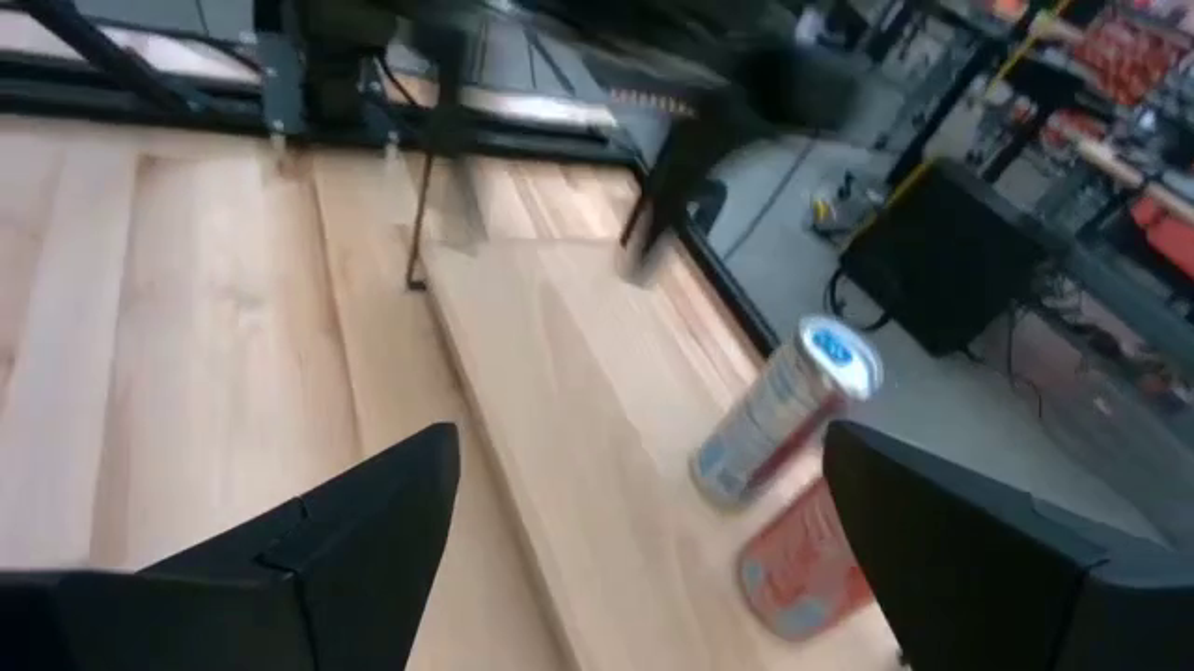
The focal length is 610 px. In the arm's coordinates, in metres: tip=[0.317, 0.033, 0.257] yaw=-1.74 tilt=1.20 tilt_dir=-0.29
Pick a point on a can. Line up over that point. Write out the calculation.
Can: pixel (823, 371)
Going straight down, the gripper lands: below the picture
Gap right in the picture ~ 0.147 m
Gap up in the picture ~ 0.154 m
Picture right, in the arm's axes = (cos(yaw), sin(yaw)) = (cos(-1.74), sin(-1.74)) = (-0.168, -0.986)
Picture up, in the arm's axes = (-sin(yaw), cos(yaw)) = (0.986, -0.168)
Move = gap right * picture right + gap up * picture up = 0.147 * (-0.168, -0.986) + 0.154 * (0.986, -0.168) = (0.127, -0.171) m
Goal = tip + move = (0.317, 0.033) + (0.127, -0.171) = (0.444, -0.138) m
Length of the move = sqrt(0.127**2 + (-0.171)**2) = 0.213 m
Lined up before moving (within 0.02 m)? 0.213 >= 0.02, so no
